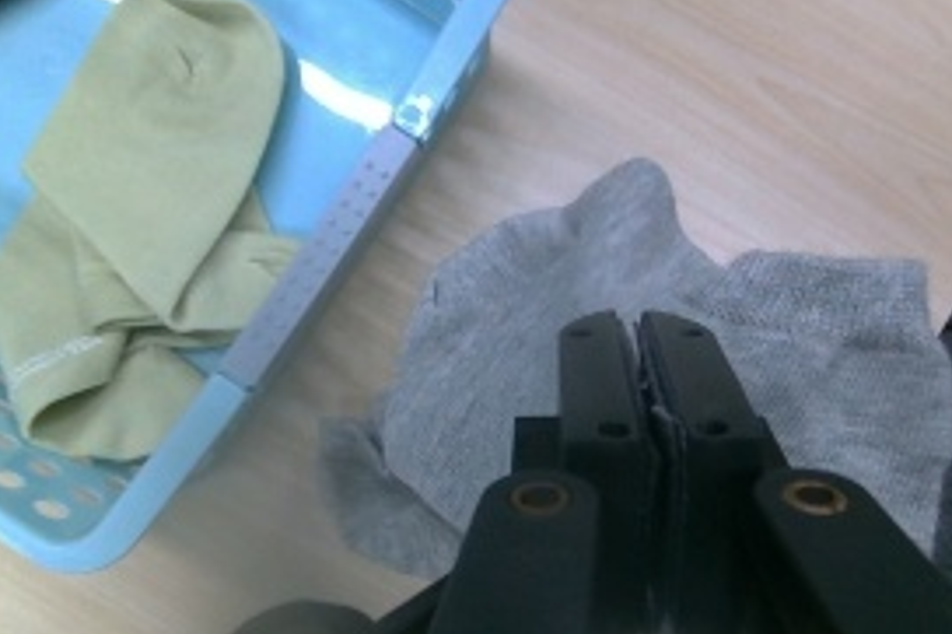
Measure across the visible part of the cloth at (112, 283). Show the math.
Physical size ≈ 15.6 cm
Opposite edges: (26, 431), (266, 24)
Apparent size = √((266 - 26)² + (431 - 24)²) = 472 px
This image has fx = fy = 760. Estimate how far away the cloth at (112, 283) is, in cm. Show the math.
Depth = focal length · physical size / apparent size = 760 · 15.6 / 472 = 25.1 cm
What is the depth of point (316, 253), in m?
0.200
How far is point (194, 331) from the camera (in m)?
0.256
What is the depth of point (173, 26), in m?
0.274
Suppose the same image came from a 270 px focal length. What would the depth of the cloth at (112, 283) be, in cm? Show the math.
Depth = focal length · physical size / apparent size = 270 · 15.6 / 472 = 8.9 cm
